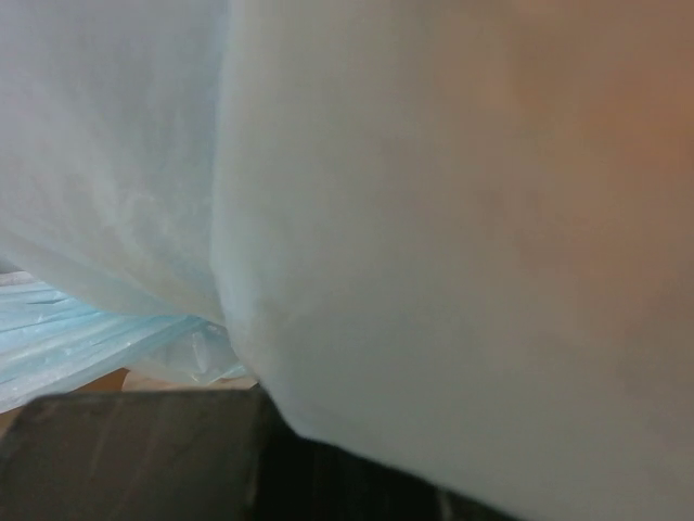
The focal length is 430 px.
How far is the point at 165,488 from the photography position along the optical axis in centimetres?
2.9

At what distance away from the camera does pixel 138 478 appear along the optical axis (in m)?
0.030

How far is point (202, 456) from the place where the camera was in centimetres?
3.1

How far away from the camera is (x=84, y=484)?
1.17 inches

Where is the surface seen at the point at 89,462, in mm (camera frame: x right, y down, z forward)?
(-19, 14, 30)

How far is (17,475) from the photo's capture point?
3.0 cm

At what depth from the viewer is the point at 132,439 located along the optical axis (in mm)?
32

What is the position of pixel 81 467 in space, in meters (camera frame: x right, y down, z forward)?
(-0.020, 0.014, 0.030)

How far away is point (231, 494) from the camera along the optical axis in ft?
0.095

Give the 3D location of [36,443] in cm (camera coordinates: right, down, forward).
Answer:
(-2.4, 1.3, 3.2)

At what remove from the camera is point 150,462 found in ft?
0.100

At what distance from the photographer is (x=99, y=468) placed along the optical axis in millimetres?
30
